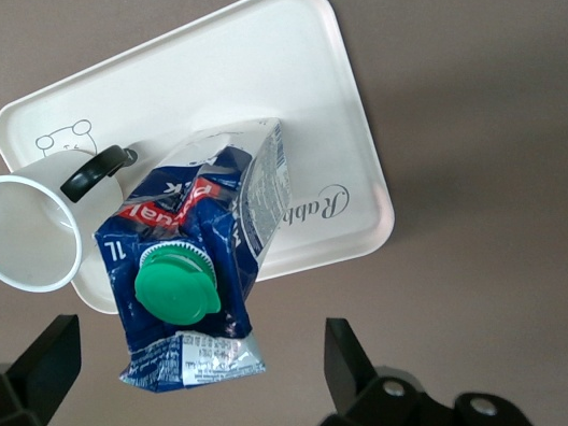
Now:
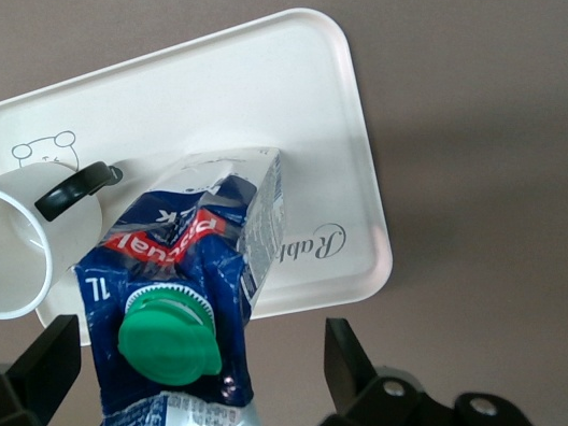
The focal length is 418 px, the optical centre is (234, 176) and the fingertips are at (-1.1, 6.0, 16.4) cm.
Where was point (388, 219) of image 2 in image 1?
[388, 177]
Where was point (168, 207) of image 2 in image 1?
[174, 179]
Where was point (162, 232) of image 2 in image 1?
[169, 201]
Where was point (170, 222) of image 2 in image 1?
[176, 192]
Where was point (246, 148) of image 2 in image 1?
[247, 121]
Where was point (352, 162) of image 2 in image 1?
[348, 126]
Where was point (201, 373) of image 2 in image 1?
[205, 312]
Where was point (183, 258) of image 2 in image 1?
[185, 220]
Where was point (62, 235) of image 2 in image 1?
[87, 213]
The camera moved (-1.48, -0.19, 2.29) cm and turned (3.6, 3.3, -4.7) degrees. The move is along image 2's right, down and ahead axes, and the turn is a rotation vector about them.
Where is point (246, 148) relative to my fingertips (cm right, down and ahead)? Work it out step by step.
Same point in image 1: (247, 121)
Lens distortion: small
With the camera's turn undone = (247, 121) rotated by (-3.6, -3.3, 4.7) degrees = (226, 148)
Parallax in x = 226 - 246 = -20 px
Pixels from centre = 226 - 234 = -8 px
Depth = (focal length * move right - pixels from centre * move ahead) / parallax = (418 * (-1.48) - (-8) * 2.29) / (-20) = (-618.64 - (-18.32)) / (-20) = -600.32 / (-20) = 30.0 cm
Right of the camera = (x - centre x) * depth / focal length = (246 - 234) * 30.0 / 418 = 0.9 cm
Down from the camera = (y - centre y) * depth / focal length = (148 - 176) * 30.0 / 418 = -2.0 cm
From the fingertips = (right, down, depth) - fingertips = (0.9, -2.0, 30.0) - (-1.1, 6.0, 16.4) = (2.0, -8.0, 13.6) cm
Between the fingers? no
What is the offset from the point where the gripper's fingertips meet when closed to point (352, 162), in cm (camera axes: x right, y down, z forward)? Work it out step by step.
Same point in image 1: (348, 126)
Lens distortion: small
With the camera's turn undone = (348, 126) rotated by (-3.6, -3.3, 4.7) degrees = (325, 161)
Parallax in x = 325 - 352 = -27 px
Pixels from centre = 325 - 234 = 91 px
Depth = (focal length * move right - pixels from centre * move ahead) / parallax = (418 * (-1.48) - 91 * 2.29) / (-27) = (-618.64 - 208.39) / (-27) = -827.03 / (-27) = 30.6 cm
Right of the camera = (x - centre x) * depth / focal length = (352 - 234) * 30.6 / 418 = 8.6 cm
Down from the camera = (y - centre y) * depth / focal length = (162 - 176) * 30.6 / 418 = -1.0 cm
From the fingertips = (right, down, depth) - fingertips = (8.6, -1.0, 30.6) - (-1.1, 6.0, 16.4) = (9.7, -7.0, 14.2) cm
Between the fingers? no
